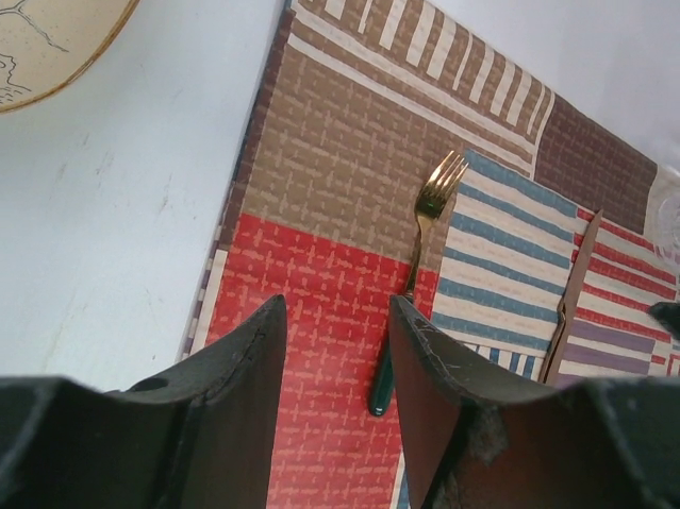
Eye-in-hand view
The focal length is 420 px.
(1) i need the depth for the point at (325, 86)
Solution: 27 centimeters
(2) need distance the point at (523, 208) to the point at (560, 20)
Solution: 19 centimeters
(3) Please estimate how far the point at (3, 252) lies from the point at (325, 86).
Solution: 20 centimeters
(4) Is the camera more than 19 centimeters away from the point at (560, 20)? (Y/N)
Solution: Y
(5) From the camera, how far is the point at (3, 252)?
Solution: 19 centimeters
